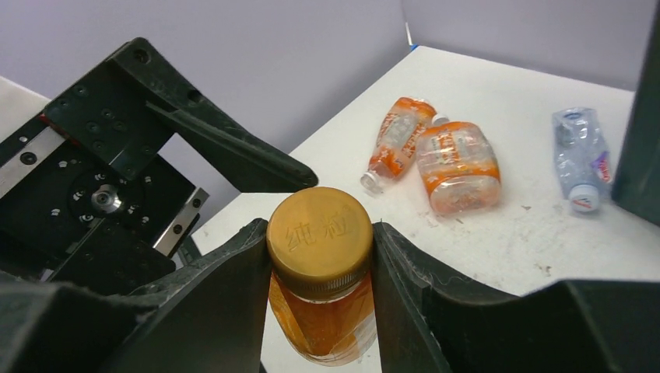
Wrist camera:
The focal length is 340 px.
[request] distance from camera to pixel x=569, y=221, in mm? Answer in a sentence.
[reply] Pixel x=569, y=221 appears at a camera distance of 443 mm.
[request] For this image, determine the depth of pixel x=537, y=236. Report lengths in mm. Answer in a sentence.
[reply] Relative to the camera, pixel x=537, y=236 sits at a depth of 445 mm.
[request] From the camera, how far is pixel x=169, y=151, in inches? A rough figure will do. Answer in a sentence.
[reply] The distance from the camera to pixel x=169, y=151 is 25 in.
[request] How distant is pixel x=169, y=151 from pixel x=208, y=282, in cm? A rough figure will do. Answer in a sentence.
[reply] The estimated distance from pixel x=169, y=151 to pixel x=208, y=282 is 63 cm.
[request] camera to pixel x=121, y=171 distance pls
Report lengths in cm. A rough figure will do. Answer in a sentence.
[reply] Along the camera's viewing axis, pixel x=121, y=171 is 17 cm out.
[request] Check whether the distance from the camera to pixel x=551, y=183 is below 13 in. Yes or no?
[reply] no
